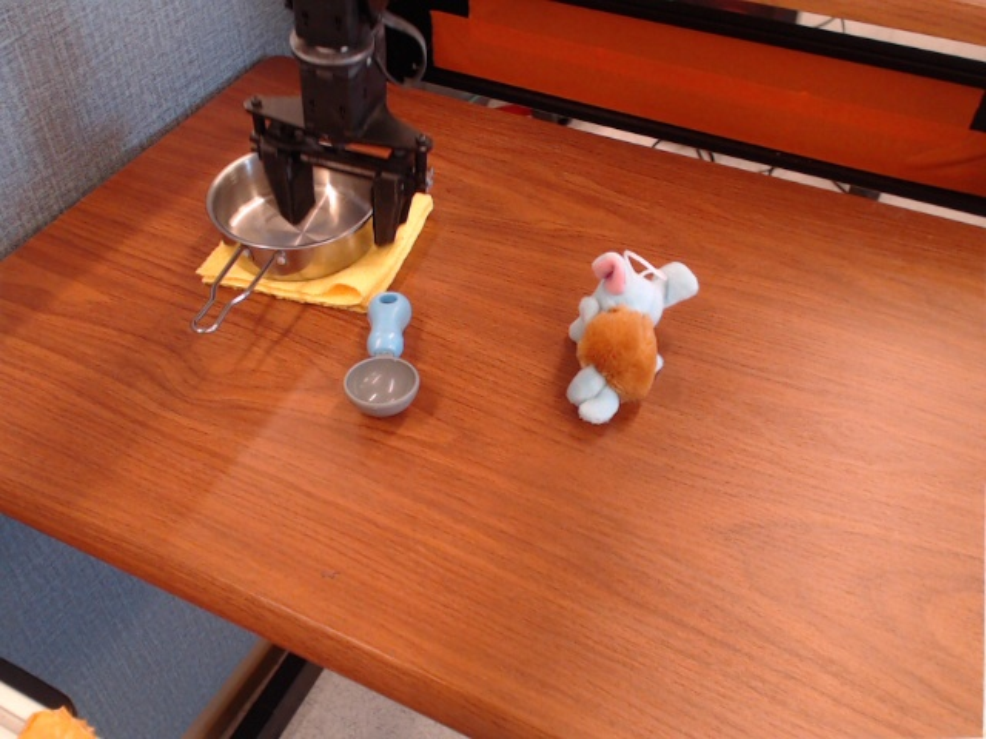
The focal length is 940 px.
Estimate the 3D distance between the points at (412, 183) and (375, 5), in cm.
9.2
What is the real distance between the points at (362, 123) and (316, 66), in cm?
4.6
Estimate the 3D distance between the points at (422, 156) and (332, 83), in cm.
5.7
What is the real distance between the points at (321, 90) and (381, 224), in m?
0.078
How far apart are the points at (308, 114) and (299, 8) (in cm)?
5.6
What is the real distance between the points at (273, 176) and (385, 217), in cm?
6.5
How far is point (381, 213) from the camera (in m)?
0.499
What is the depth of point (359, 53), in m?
0.443
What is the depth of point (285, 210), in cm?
52.0
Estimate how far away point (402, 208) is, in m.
0.523
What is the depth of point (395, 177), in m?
0.480
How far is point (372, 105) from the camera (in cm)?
48.4
